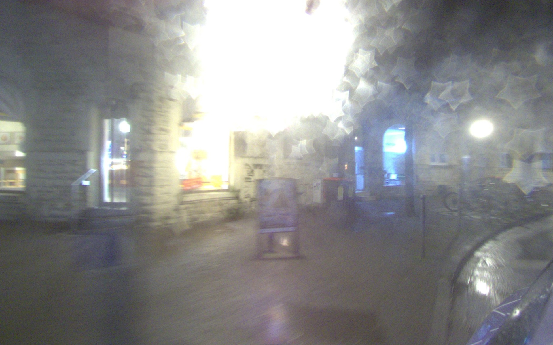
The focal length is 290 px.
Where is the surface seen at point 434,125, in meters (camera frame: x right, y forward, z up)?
(9.20, 16.30, 2.41)

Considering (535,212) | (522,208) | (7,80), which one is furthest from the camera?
(522,208)

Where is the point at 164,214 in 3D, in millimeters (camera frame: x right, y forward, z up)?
(-2395, 6296, -964)

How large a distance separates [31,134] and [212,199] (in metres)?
4.49

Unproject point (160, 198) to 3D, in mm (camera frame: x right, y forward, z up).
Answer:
(-2468, 6262, -622)

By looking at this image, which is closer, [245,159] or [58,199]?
[58,199]

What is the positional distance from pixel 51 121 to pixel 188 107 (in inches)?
127

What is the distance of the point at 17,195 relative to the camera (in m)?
6.70

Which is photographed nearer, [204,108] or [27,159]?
[204,108]

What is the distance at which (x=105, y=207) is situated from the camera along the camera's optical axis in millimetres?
6325

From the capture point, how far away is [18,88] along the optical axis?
22.3 feet

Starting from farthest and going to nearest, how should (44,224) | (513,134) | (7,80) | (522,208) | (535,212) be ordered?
(513,134) > (522,208) > (535,212) > (7,80) > (44,224)

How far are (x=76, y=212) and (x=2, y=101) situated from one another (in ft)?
9.44

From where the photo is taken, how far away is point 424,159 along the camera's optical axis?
627 inches

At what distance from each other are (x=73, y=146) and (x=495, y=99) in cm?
2315

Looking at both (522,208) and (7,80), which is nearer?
(7,80)

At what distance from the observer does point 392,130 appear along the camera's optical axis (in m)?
16.3

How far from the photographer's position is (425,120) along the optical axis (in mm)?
15906

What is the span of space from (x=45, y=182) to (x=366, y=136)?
1201 cm

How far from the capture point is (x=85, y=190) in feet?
21.3

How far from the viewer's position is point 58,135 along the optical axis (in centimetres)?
662

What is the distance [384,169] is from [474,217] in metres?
5.56

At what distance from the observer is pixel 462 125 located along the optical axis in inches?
685
